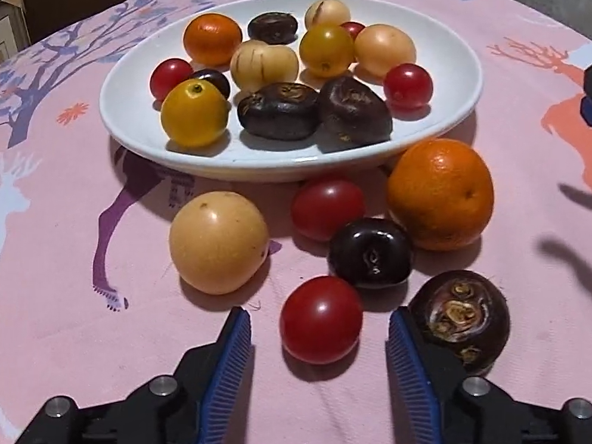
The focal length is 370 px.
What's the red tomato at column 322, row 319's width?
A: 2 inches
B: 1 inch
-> B
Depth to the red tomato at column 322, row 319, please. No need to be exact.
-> 5 inches
